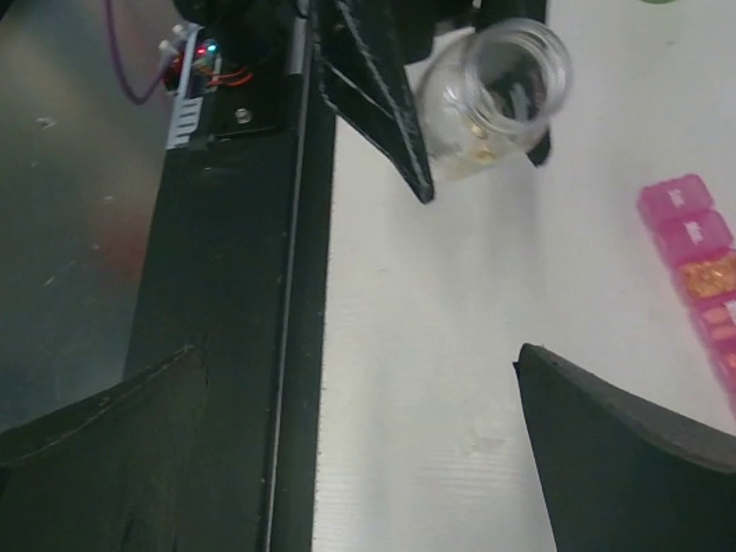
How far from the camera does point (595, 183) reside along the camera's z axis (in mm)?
398

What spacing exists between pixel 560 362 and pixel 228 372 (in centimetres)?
31.7

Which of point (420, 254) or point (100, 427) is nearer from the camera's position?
point (100, 427)

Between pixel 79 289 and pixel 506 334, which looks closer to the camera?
pixel 506 334

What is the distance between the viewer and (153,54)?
56.4 centimetres

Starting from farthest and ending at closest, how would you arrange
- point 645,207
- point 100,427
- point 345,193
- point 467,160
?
point 345,193
point 645,207
point 467,160
point 100,427

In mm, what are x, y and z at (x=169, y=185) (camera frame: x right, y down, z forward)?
(-178, -81, 487)

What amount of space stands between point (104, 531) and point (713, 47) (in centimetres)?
50.2

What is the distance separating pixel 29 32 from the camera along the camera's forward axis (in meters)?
0.624

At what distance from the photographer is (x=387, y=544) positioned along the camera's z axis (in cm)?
33.5

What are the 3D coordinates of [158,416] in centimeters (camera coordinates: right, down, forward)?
(-4.5, 3.0, 11.5)

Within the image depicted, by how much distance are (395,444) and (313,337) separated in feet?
0.324

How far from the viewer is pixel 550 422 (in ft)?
0.406

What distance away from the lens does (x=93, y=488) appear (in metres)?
0.087

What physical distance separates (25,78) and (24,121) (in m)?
0.062

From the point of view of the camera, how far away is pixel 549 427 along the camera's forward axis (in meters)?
0.125

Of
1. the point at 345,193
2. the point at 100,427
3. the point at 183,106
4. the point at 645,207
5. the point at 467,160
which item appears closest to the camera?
the point at 100,427

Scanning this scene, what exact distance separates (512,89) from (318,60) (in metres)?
0.096

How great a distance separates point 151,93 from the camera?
21.31 inches

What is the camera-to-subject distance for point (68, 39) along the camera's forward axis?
1.983 feet

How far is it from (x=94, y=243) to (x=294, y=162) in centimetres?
19.4

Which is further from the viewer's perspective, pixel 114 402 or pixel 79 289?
pixel 79 289

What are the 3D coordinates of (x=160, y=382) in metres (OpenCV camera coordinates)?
(-0.045, 0.023, 0.116)
